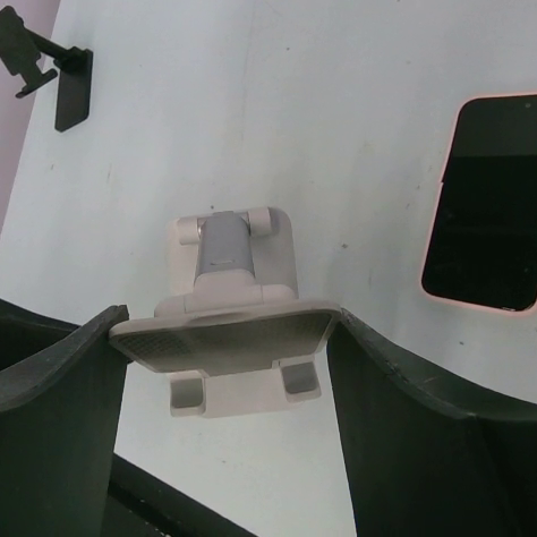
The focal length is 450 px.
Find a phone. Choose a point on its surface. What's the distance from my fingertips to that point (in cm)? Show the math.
Where the fingertips would meet: pixel (228, 318), depth: about 14.9 cm
Phone: pixel (506, 171), depth: about 29.3 cm
Ahead = object depth - fingertip depth = 29.3 - 14.9 = 14.4 cm
Right of the fingertips: about 18.5 cm
Down from the fingertips: about -8.2 cm
Straight-line distance = sqrt(ahead^2 + right^2 + down^2) = sqrt(14.4^2 + 18.5^2 + (-8.2)^2) = 24.8 cm
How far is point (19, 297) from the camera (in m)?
0.65
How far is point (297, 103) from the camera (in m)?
0.42
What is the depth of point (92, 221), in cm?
57.7
